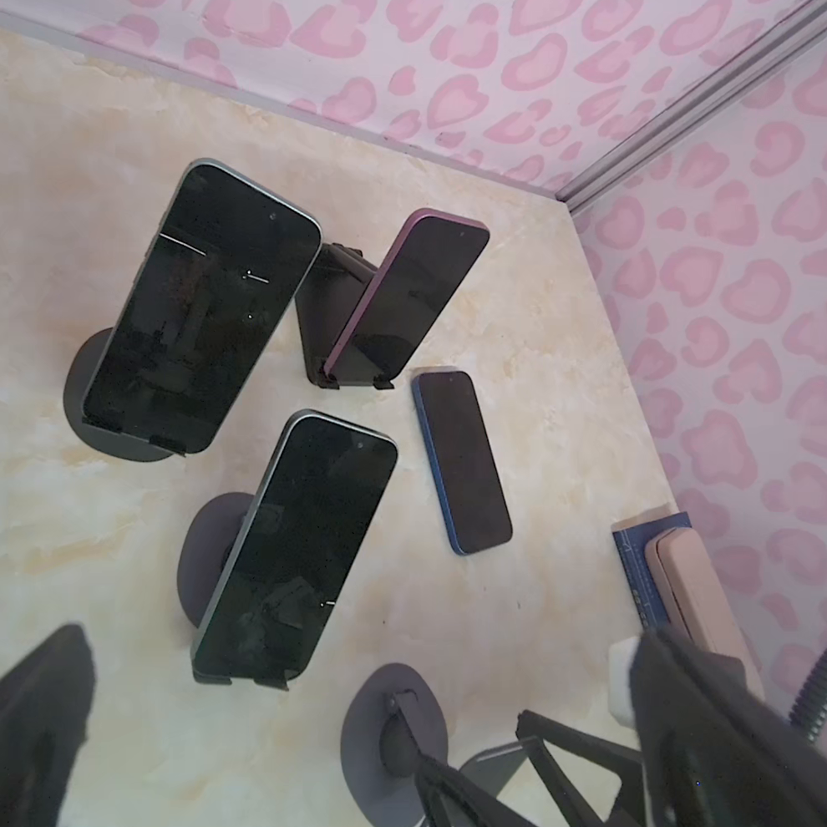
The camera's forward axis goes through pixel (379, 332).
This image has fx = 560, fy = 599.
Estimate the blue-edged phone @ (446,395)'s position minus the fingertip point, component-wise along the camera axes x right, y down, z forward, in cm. (7.8, -0.2, 41.3)
